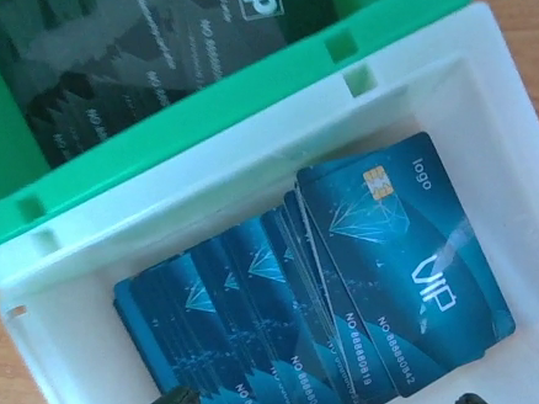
Can the hand, opened 2 cm, get around the blue card near (388, 216)? True or false?
Answer: false
Longest visible extent of the blue card near (388, 216)?
Answer: approx. 8.5 cm
From this vantage point, how far off is the blue card near (388, 216)?
Answer: approx. 17.3 cm
